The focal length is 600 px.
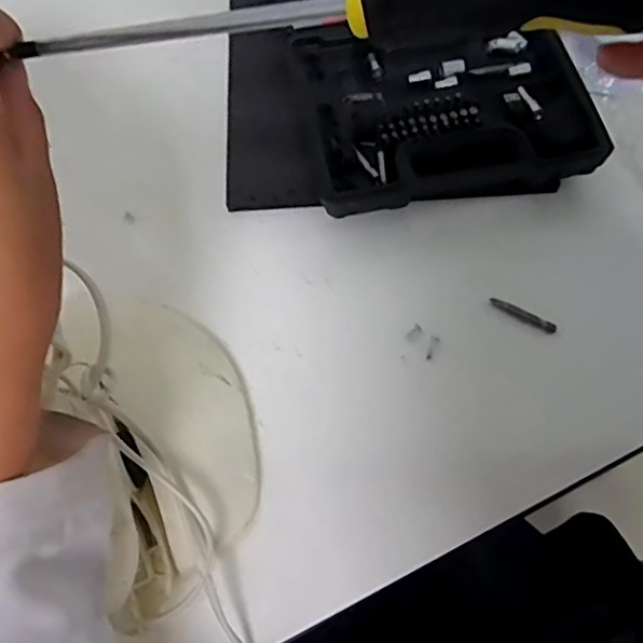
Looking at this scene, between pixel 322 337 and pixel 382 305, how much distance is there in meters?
0.047

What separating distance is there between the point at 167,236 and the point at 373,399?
19.4cm

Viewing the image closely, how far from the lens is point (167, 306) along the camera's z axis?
16.64 inches

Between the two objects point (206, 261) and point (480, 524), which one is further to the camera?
point (206, 261)

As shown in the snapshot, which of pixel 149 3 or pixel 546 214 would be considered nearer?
pixel 546 214

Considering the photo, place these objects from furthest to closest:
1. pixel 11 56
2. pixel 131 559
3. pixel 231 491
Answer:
pixel 231 491 → pixel 131 559 → pixel 11 56

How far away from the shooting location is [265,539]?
1.162ft

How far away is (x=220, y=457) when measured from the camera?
13.58 inches

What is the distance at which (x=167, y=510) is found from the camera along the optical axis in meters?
0.322

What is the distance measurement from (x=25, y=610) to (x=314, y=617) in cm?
19.6

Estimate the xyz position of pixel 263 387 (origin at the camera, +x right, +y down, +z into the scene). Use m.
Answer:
(-0.038, 0.044, 0.394)

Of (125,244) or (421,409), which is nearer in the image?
(421,409)

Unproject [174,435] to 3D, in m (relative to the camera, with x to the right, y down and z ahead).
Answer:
(-0.082, 0.063, 0.335)

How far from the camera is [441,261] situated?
0.427 metres

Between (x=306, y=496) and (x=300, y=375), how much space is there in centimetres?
7.8

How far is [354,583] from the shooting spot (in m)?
0.345

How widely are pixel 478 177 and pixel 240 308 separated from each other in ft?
0.625

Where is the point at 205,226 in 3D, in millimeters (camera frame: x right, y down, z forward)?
(-86, -71, 453)

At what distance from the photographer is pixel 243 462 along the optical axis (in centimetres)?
35.4

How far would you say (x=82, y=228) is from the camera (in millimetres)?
440

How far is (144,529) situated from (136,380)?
0.084 metres

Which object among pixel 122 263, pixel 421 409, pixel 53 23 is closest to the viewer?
pixel 421 409

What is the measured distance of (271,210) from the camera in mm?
454
